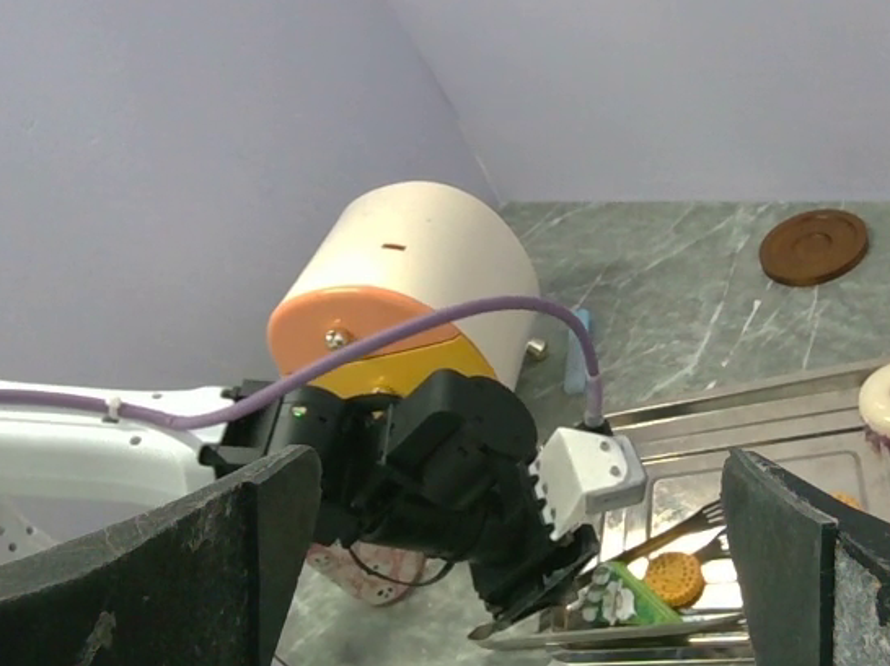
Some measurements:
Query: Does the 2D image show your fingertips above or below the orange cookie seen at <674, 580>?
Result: above
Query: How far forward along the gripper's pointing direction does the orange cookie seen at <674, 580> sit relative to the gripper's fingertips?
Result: 6.2 in
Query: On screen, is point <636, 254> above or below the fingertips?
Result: above
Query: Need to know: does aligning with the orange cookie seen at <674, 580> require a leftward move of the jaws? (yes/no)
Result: no
